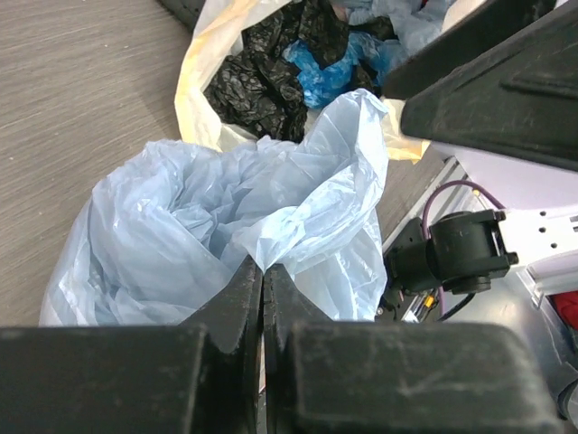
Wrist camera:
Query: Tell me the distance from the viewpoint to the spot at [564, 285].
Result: 73.1 centimeters
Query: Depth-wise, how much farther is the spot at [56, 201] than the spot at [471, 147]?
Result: 18.2 centimeters
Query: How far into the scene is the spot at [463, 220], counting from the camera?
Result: 43.8 centimeters
